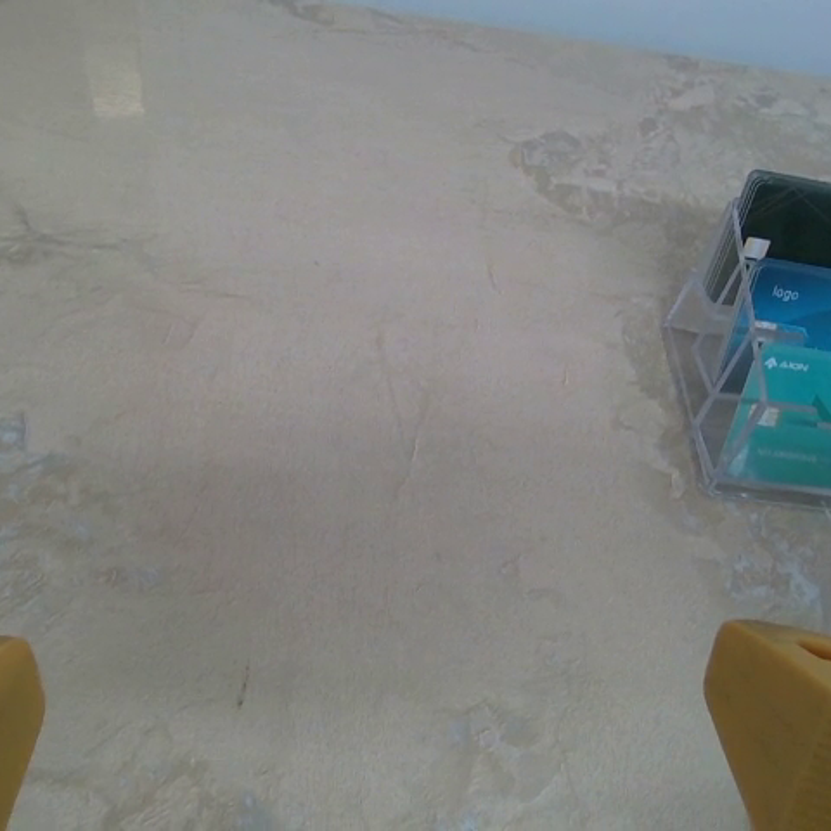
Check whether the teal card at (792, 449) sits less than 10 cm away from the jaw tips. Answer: no
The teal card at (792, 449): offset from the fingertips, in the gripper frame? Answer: right: 17.8 cm, down: 6.5 cm, forward: 17.6 cm
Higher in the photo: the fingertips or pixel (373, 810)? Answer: the fingertips
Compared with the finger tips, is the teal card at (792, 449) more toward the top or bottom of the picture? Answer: top
